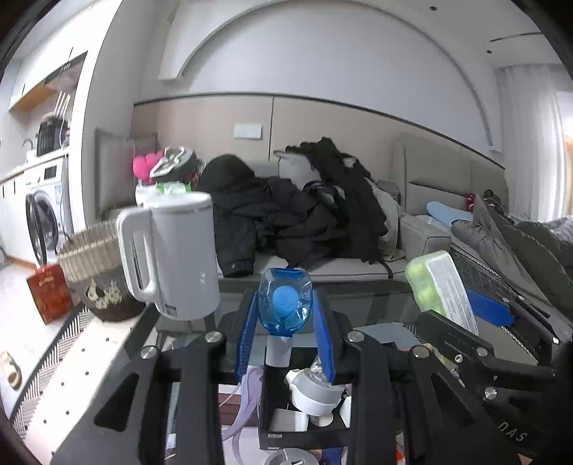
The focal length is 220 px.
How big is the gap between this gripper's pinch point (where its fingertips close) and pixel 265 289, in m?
0.023

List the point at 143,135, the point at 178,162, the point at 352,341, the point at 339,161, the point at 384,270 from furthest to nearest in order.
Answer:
the point at 143,135, the point at 178,162, the point at 339,161, the point at 384,270, the point at 352,341

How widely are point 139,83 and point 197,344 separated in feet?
5.946

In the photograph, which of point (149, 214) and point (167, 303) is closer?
point (149, 214)

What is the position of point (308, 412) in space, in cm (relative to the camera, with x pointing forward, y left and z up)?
(18.0, -2.6, -18.9)

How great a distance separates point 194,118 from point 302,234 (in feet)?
3.427

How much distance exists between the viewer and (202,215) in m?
0.339

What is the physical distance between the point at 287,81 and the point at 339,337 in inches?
59.46

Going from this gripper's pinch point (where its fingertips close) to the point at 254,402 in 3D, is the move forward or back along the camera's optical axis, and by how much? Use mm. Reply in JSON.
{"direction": "forward", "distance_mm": 86}

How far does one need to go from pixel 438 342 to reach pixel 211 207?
1.200ft

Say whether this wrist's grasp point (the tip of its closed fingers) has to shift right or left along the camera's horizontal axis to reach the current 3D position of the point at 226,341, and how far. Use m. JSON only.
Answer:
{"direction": "left", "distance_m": 0.022}

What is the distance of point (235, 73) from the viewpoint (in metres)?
1.119

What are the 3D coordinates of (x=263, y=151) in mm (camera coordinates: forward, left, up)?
(1277, 128, 531)

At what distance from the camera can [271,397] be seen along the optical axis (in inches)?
8.06

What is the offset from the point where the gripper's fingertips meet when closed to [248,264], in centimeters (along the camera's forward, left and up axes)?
(58.2, 12.0, -5.3)

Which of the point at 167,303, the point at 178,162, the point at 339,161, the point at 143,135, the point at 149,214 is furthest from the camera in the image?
the point at 143,135

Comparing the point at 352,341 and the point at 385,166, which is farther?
the point at 385,166

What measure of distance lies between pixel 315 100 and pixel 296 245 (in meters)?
1.000

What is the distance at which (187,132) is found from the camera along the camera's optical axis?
1192 millimetres

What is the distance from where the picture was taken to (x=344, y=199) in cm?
86.9

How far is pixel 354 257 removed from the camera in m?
0.876

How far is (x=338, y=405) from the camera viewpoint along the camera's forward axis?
0.674 ft

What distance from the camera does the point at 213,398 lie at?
0.049m

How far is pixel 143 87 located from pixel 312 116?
49.08 inches

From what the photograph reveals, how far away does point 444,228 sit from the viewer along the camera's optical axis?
996mm

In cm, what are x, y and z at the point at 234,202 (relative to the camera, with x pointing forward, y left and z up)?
(93.5, 22.0, 15.4)

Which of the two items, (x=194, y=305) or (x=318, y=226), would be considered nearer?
(x=194, y=305)
